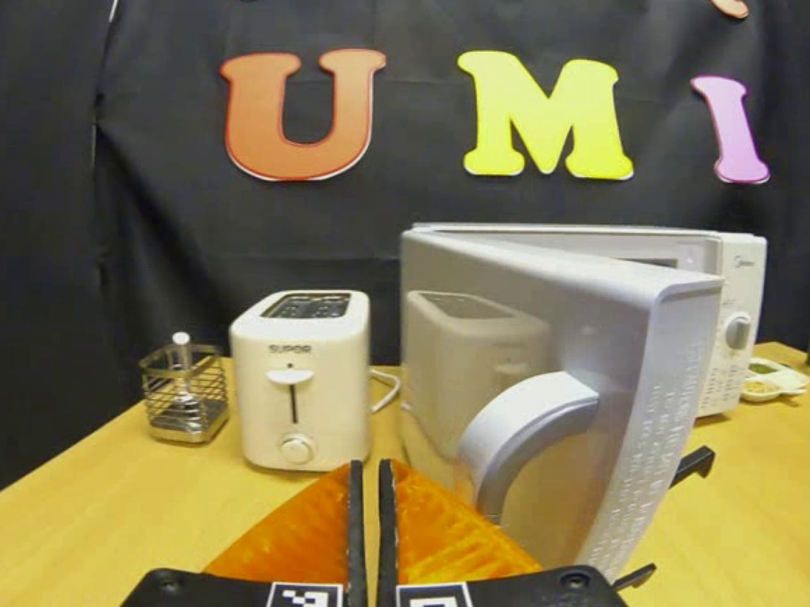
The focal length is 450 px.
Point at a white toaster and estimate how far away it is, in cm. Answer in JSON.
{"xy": [303, 328], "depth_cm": 35.4}
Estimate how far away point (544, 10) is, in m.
0.735
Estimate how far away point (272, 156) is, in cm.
74.9
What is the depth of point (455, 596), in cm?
6.3
